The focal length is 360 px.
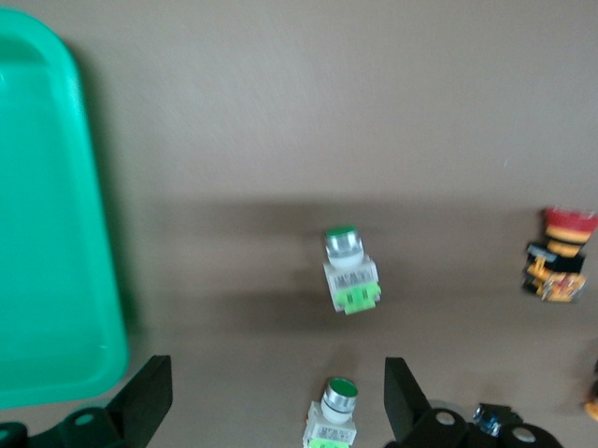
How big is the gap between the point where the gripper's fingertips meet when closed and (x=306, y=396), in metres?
0.182

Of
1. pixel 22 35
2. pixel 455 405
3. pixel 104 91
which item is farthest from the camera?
pixel 455 405

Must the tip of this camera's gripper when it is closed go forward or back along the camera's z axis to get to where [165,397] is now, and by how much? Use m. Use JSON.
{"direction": "back", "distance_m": 0.020}

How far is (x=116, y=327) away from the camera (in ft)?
0.841

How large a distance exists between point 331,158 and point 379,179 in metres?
0.043

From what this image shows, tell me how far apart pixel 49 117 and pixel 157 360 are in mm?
207

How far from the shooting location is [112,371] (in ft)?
0.864

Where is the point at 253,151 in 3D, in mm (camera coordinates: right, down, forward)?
(-36, -57, 272)

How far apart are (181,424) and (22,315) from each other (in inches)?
6.19

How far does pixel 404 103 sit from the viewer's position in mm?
274

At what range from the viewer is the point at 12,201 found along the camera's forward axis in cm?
26.0

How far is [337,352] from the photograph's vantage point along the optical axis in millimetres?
316

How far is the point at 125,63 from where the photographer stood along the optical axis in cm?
24.9

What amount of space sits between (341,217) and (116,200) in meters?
0.172

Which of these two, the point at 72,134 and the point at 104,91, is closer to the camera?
the point at 72,134

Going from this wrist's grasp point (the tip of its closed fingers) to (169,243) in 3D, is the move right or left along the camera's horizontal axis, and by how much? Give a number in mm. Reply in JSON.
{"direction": "left", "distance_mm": 92}

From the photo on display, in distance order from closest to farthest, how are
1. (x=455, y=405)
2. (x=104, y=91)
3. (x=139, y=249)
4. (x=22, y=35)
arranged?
(x=22, y=35) → (x=104, y=91) → (x=139, y=249) → (x=455, y=405)

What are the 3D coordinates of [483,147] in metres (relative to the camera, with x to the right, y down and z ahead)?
(0.145, -0.064, 0.288)

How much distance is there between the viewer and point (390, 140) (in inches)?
11.01

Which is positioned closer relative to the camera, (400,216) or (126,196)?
(126,196)

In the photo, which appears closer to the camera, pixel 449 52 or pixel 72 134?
pixel 72 134

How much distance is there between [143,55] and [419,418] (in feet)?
0.883

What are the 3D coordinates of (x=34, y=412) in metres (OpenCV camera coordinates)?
(-0.223, 0.153, 0.300)

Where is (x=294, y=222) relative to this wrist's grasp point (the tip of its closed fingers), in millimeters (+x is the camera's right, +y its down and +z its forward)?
(5, -67, 122)

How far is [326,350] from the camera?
31.5cm

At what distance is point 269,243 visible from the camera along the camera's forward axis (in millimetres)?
288

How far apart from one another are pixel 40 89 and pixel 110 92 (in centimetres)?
4.5
